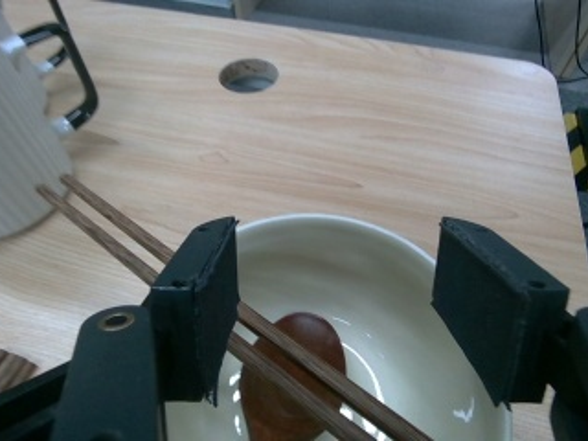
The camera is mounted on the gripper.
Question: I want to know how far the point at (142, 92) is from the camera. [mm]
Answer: Approx. 323 millimetres

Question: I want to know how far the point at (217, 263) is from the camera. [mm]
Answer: Approx. 82 millimetres

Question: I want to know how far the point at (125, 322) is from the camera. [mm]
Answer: Approx. 67 millimetres

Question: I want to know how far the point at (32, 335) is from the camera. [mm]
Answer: Approx. 203 millimetres

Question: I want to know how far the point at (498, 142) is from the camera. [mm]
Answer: Approx. 281 millimetres

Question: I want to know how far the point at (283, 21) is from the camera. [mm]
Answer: Approx. 1543 millimetres

